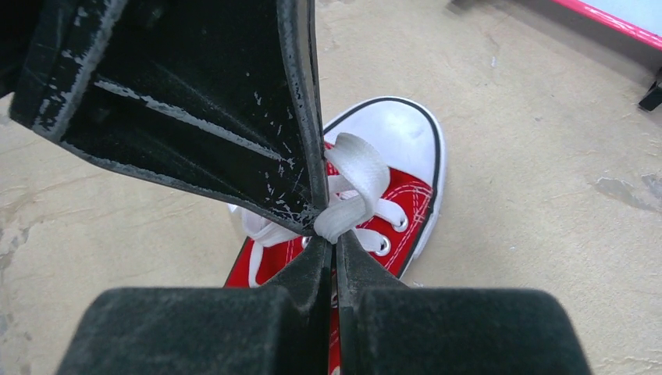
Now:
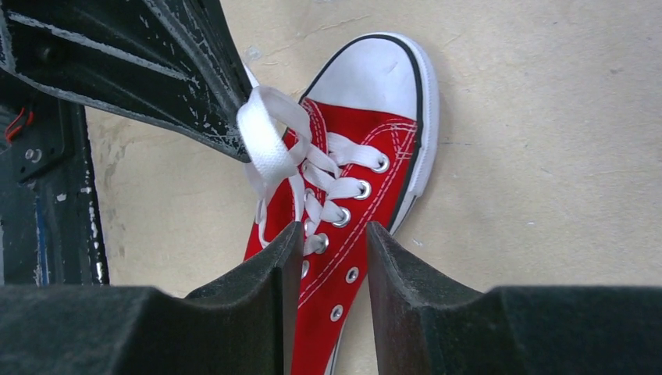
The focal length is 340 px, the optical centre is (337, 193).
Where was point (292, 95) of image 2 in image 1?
hidden
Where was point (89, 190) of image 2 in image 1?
out of view
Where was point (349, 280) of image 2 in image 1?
hidden
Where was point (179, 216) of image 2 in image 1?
hidden
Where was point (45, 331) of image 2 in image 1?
on the gripper
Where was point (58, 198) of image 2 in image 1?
out of view
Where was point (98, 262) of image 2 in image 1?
out of view
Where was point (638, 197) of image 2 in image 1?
[584, 212]
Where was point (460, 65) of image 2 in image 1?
hidden
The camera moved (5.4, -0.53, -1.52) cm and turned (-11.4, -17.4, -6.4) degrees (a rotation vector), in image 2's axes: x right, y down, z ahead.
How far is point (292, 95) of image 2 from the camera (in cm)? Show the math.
Match in image 1: hidden, so can't triangulate
Depth ≈ 24.2 cm
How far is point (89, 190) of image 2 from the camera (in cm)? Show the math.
Match in image 1: out of view, so can't triangulate
Depth ≈ 29.5 cm
